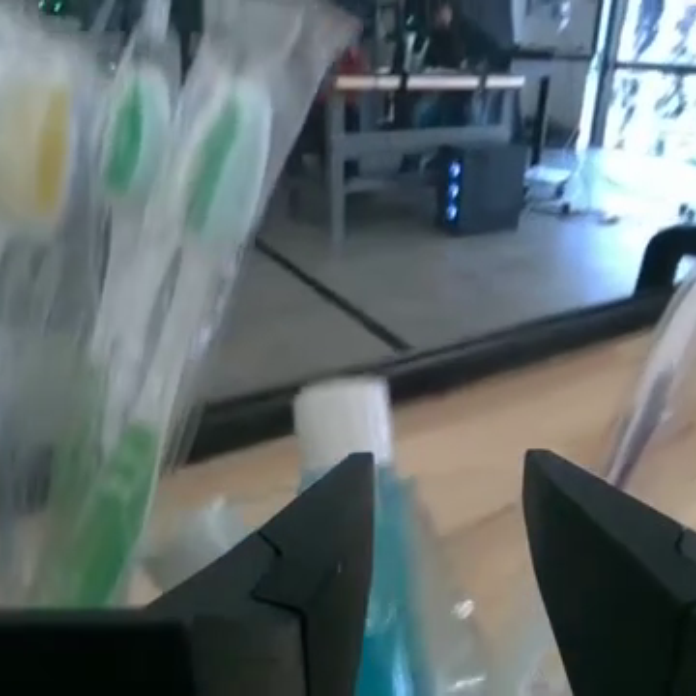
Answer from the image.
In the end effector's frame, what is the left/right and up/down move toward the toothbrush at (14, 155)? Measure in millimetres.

81 millimetres left, 51 millimetres up

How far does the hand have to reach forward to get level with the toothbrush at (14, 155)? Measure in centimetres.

Approximately 2.3 centimetres

